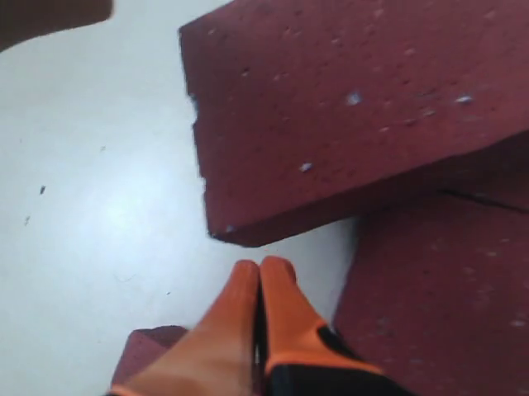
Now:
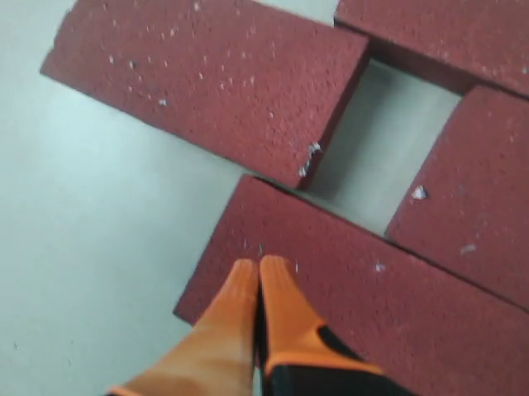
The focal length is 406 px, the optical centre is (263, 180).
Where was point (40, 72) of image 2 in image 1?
out of view
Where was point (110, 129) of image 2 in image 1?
[19, 290]
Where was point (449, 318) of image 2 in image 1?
out of view
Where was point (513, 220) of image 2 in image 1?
[455, 361]
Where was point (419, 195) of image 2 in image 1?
hidden
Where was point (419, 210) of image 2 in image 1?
hidden
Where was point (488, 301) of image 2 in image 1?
out of view
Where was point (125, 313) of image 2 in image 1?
out of view
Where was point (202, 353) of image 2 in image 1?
on the gripper
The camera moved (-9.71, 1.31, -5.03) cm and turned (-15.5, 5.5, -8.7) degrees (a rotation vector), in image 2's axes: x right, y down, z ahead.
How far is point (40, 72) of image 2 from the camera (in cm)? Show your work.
In image 1: out of view, so can't triangulate
Depth by eye ≈ 34.5 cm
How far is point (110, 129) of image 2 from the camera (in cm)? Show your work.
In image 1: (19, 290)
Lens distortion: small
With the camera's turn undone = (19, 290) rotated by (15.5, -5.5, 8.7) degrees = (-37, 139)
Disparity in x = -37 - 110 = -147 px
Pixels from centre = -37 - 263 = -300 px
Depth = (focal length × move right - pixels from centre × move ahead) / disparity = (406 × (-9.71) - (-300) × (-5.03)) / (-147) = (-3942.26 - 1509) / (-147) = -5451.26 / (-147) = 37.1 cm
